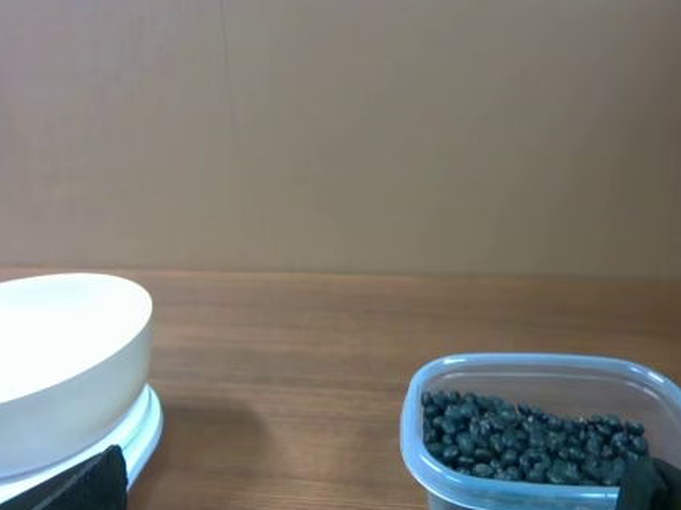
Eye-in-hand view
<question>how far is the bowl at (10,365) away from the gripper tips
(Unit: millimetres) A rough figure will do.</question>
<answer>390</answer>
